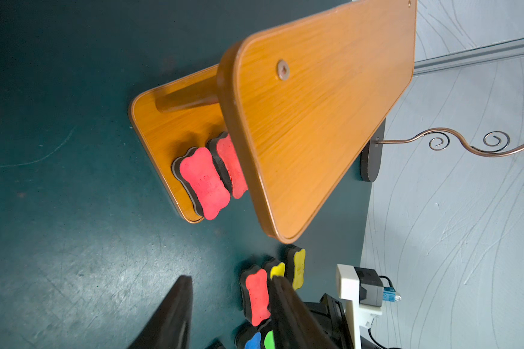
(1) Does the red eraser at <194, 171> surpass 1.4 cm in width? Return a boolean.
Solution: true
